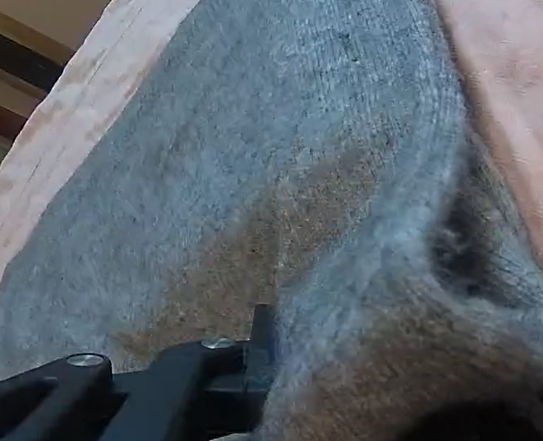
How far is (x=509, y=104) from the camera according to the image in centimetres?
12.9

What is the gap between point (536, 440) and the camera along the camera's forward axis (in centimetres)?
6.7

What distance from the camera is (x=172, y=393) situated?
0.274 feet

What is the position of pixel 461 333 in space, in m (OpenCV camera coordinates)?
(0.025, 0.015, 0.078)

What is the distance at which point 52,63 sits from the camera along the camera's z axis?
1.187m

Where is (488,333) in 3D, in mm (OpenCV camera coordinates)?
(29, 15, 77)

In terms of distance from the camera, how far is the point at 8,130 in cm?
149.9

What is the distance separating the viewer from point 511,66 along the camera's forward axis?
0.431 feet

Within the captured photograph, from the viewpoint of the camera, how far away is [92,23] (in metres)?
1.334

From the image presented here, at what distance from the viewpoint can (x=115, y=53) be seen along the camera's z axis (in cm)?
45.6

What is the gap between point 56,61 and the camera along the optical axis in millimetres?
1194

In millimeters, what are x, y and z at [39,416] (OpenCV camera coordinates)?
(-31, 27, 75)

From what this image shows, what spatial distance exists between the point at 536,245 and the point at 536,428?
0.171 feet
